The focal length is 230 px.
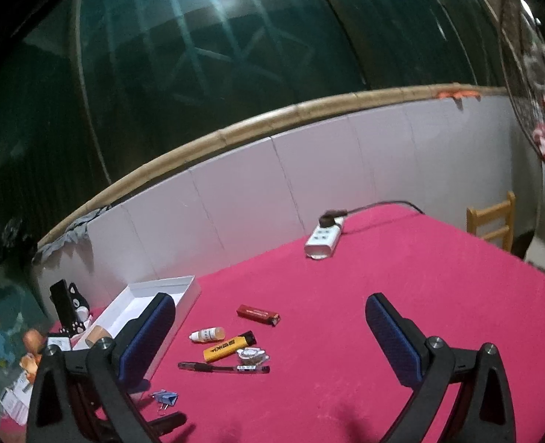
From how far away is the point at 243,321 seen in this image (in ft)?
1.09

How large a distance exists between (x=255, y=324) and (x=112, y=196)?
18.62 inches

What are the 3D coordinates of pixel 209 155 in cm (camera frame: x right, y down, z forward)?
(-14.6, -15.6, 50.5)

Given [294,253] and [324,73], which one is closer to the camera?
[294,253]

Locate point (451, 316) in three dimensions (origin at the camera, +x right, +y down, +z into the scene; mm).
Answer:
(210, 108, 186)

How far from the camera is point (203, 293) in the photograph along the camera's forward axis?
45.2cm

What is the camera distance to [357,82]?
0.59 meters

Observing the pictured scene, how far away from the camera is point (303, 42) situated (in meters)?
0.59

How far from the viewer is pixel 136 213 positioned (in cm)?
46.9

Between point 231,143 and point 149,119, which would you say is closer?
point 231,143

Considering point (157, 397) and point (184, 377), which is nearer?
point (157, 397)

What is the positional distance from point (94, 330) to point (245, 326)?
335mm

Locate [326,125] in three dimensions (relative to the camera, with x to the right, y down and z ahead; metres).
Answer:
(0.125, -0.223, 0.483)

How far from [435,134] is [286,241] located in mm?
563

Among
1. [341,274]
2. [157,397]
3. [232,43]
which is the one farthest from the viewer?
[232,43]

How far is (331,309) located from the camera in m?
0.29

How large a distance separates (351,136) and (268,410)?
1.799ft

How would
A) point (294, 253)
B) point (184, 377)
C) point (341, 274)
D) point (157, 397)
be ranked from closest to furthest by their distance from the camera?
point (157, 397) < point (184, 377) < point (341, 274) < point (294, 253)

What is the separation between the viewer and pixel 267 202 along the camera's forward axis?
1.668ft

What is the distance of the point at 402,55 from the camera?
1.758ft

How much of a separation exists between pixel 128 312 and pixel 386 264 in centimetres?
58.1

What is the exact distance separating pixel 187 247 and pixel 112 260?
22.5 centimetres

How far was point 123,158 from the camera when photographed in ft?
1.99
